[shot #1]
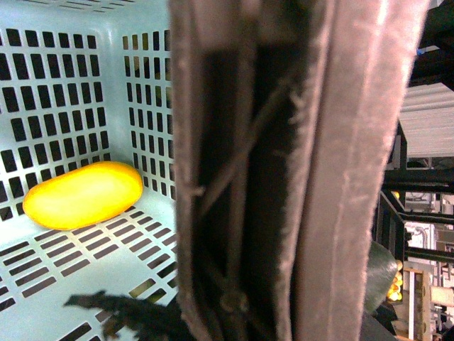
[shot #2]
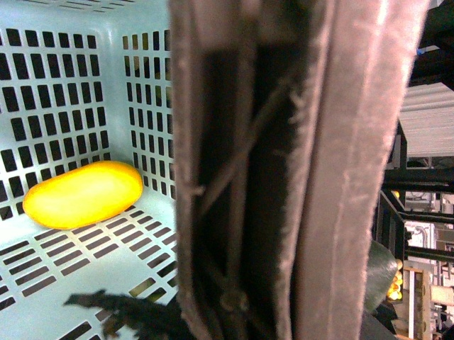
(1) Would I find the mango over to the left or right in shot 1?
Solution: left
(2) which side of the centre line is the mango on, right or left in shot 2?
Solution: left
